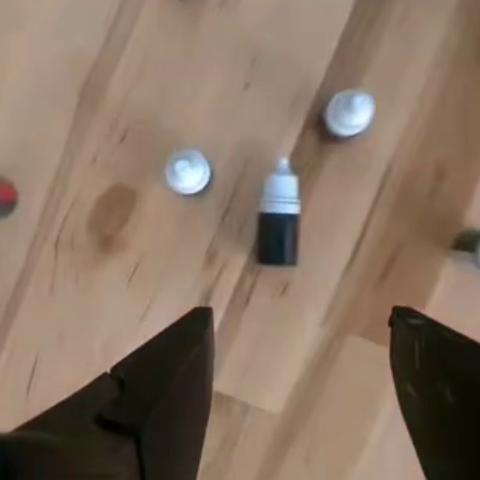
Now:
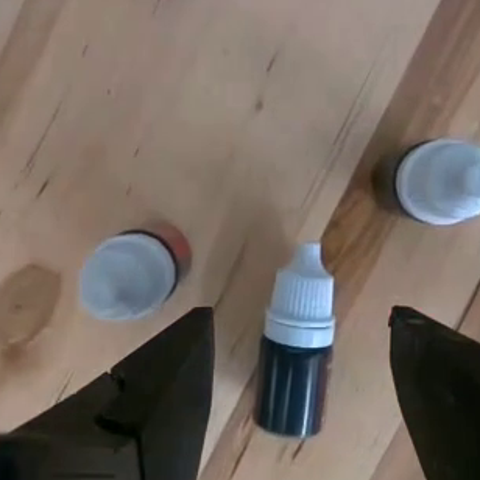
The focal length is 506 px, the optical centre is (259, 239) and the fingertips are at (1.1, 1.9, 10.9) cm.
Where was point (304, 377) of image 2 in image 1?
[284, 231]
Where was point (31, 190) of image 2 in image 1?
[115, 141]
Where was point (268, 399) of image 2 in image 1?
[265, 245]
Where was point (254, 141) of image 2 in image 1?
[246, 105]
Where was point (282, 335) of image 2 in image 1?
[270, 208]
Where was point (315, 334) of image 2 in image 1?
[290, 206]
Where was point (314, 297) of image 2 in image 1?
[287, 186]
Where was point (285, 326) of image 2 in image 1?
[272, 202]
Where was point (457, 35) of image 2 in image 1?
[357, 40]
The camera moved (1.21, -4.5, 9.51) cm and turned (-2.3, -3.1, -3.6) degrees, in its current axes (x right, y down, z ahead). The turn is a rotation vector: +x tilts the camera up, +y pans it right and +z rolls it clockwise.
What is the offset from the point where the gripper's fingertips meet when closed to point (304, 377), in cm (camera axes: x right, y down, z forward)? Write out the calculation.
Same point in image 1: (284, 231)
Lens distortion: small
Without the rotation = (284, 231) rotated by (2.3, 3.1, 3.6) degrees = (313, 213)
Parallax in y = 213 − 377 = -164 px
Pixels from centre = 213 − 239 = -26 px
Depth = (focal length × move down − pixels from centre × move ahead) / parallax = (506 × (-4.5) − (-26) × 9.51) / (-164) = (-2277 − (-247.26)) / (-164) = -2029.74 / (-164) = 12.4 cm
Right of the camera = (x − centre x) × depth / focal length = (304 − 259) × 12.4 / 506 = 1.1 cm
Down from the camera = (y − centre y) × depth / focal length = (377 − 239) × 12.4 / 506 = 3.4 cm
Offset = (right, down, depth) − fingertips = (1.1, 3.4, 12.4) − (1.1, 1.9, 10.9) = (0.0, 1.5, 1.5) cm
Between the fingers? no
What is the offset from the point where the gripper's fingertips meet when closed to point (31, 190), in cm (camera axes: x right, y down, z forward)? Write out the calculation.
Same point in image 1: (115, 141)
Lens distortion: small
Without the rotation = (115, 141) rotated by (2.3, 3.1, 3.6) degrees = (150, 113)
Parallax in x = 150 − 31 = 119 px
Pixels from centre = 150 − 259 = -109 px
Depth = (focal length × move right − pixels from centre × move ahead) / parallax = (506 × 1.21 − (-109) × 9.51) / 119 = (612.26 − (-1036.59)) / 119 = 1648.85 / 119 = 13.9 cm
Right of the camera = (x − centre x) × depth / focal length = (31 − 259) × 13.9 / 506 = -6.3 cm
Down from the camera = (y − centre y) × depth / focal length = (190 − 239) × 13.9 / 506 = -1.3 cm
Offset = (right, down, depth) − fingertips = (-6.3, -1.3, 13.9) − (1.1, 1.9, 10.9) = (-7.4, -3.2, 3.0) cm
Between the fingers? no
